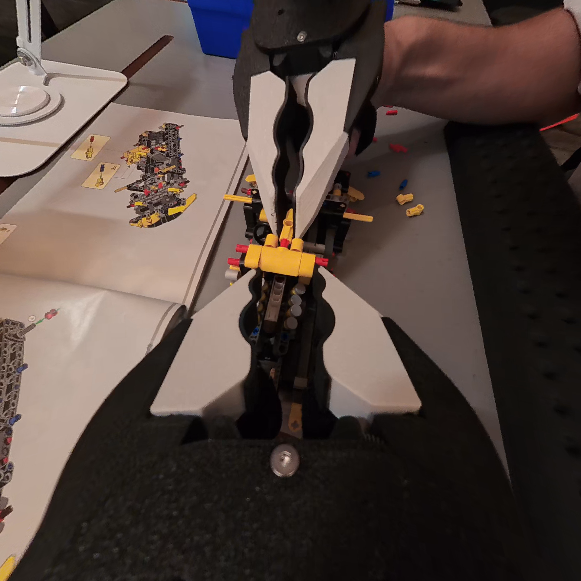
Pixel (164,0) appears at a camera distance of 49 centimeters.
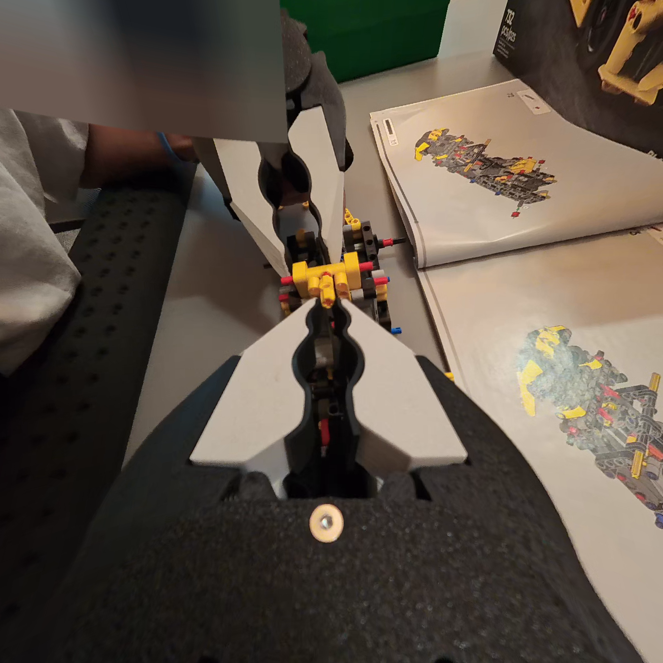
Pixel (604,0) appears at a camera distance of 23 centimeters.
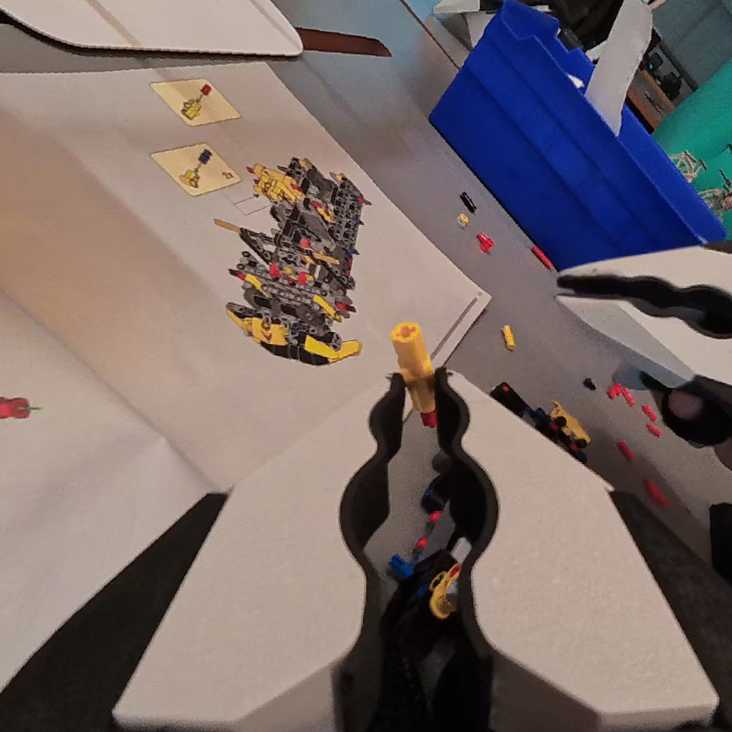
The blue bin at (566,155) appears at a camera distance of 48 centimeters.
